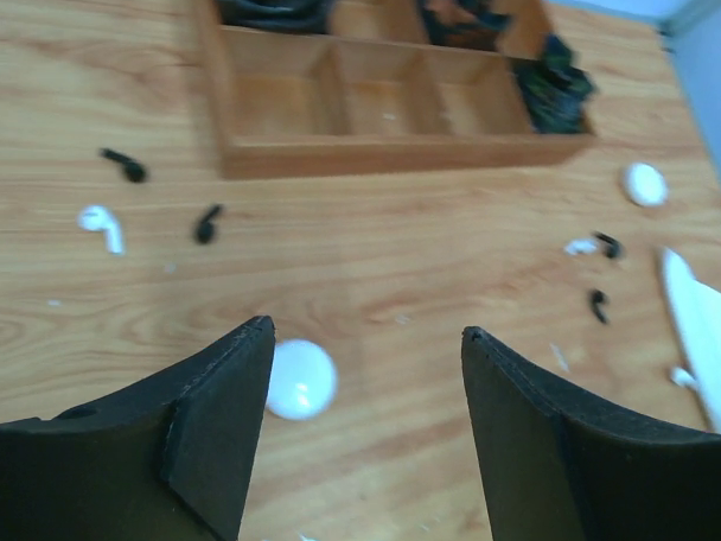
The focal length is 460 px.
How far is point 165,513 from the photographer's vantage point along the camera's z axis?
2.96 inches

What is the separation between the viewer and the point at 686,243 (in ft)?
1.73

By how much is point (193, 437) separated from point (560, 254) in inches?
16.43

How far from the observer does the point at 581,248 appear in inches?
17.56

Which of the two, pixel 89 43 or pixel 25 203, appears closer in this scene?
pixel 25 203

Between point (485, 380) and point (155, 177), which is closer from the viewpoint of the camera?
point (485, 380)

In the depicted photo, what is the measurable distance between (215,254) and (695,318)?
1.591 ft

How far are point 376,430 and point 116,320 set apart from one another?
0.18 metres

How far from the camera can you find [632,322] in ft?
1.47

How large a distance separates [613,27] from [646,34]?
0.07m

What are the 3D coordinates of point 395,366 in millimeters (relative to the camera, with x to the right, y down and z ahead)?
(25, 69, 334)

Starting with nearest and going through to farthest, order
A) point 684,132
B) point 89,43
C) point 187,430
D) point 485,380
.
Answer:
point 187,430
point 485,380
point 89,43
point 684,132

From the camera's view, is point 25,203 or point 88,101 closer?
point 25,203

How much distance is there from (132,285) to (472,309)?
0.819 feet

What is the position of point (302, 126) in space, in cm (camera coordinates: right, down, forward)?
(-4.5, -11.2, 36.2)

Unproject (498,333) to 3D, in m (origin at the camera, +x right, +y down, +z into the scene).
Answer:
(0.114, 0.052, 0.379)

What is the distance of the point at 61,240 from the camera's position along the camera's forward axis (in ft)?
0.90

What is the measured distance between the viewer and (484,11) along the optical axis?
395 millimetres

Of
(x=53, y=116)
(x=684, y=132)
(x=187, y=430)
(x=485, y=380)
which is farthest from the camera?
(x=684, y=132)

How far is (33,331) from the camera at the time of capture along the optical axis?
0.25 meters

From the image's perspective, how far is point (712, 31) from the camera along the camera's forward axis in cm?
67.3

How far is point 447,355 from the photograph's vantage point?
354mm

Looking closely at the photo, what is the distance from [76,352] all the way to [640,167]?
55.0cm
